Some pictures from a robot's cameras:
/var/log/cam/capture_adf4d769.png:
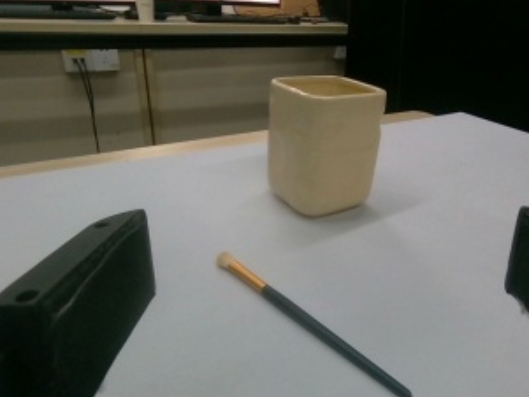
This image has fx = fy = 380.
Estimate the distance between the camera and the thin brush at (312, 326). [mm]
225
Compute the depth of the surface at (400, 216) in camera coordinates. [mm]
346
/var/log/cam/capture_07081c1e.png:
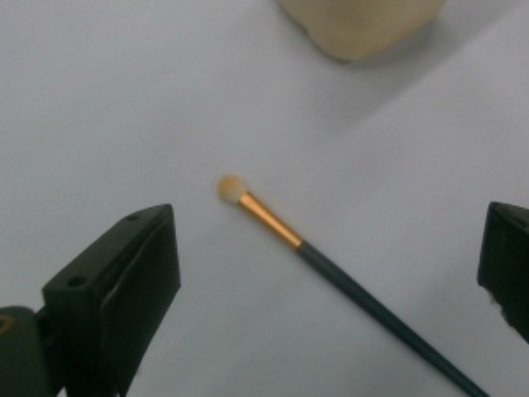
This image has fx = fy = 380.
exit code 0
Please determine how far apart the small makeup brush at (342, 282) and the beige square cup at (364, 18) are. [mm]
118
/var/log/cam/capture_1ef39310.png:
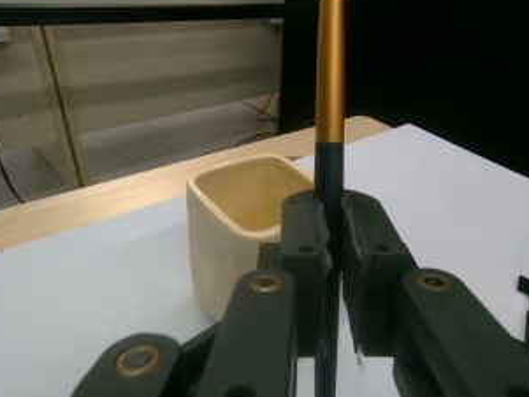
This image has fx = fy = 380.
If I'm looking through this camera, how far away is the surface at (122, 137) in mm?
1757
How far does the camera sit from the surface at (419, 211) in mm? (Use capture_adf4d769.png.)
356
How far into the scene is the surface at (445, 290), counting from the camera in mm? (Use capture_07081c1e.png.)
168
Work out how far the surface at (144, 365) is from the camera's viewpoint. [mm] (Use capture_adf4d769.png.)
204
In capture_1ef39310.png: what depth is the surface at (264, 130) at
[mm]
2100
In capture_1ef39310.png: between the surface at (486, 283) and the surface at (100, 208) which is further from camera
surface at (100, 208)
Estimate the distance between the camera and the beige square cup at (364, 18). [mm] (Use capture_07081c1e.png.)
167
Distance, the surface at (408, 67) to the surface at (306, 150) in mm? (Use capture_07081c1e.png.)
76
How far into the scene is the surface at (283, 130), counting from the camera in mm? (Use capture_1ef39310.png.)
1562
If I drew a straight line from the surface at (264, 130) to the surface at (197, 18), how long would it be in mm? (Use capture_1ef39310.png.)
1063
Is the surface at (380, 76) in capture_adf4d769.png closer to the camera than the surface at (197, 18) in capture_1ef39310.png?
No.
